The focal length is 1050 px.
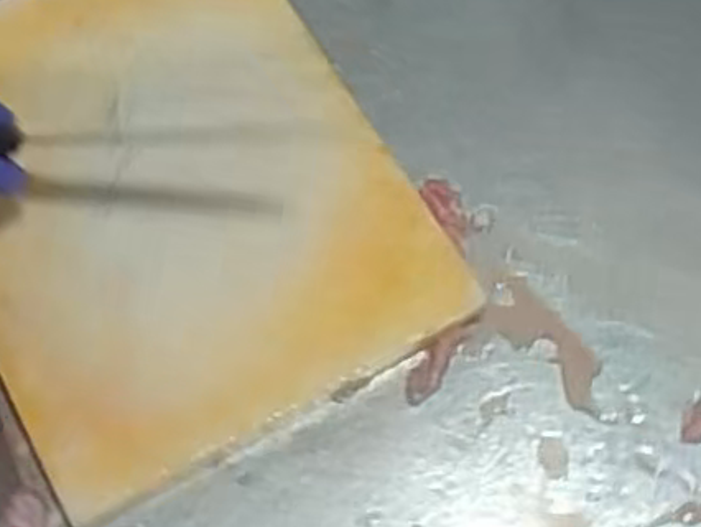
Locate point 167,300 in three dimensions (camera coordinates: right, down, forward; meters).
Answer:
(-0.120, 0.024, 0.691)

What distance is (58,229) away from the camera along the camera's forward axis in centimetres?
69.9

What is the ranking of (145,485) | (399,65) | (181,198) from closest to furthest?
1. (145,485)
2. (181,198)
3. (399,65)

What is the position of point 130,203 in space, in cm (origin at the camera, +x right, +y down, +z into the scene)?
(-15.0, -4.1, 71.6)

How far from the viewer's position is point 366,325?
2.257 feet

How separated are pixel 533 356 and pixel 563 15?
277mm

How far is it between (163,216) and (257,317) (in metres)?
0.097

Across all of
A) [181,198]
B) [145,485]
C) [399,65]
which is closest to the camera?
[145,485]

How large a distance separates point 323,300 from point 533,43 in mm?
272

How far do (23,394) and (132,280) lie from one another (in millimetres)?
99

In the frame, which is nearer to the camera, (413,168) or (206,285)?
(206,285)

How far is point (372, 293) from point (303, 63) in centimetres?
19.2

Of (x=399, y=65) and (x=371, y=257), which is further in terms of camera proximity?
(x=399, y=65)

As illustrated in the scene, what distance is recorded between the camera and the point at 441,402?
699 millimetres

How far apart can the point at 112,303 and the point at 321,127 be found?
19.1 cm

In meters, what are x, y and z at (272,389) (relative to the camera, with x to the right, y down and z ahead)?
(-0.049, 0.079, 0.665)

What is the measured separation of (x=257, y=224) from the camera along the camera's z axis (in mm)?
715

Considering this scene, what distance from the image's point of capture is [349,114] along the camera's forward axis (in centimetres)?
75.5

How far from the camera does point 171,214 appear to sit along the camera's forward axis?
28.19 inches

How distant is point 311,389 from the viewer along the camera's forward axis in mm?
671

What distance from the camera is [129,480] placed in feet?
2.130

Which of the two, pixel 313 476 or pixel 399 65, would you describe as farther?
pixel 399 65

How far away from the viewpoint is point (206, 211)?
0.718 meters
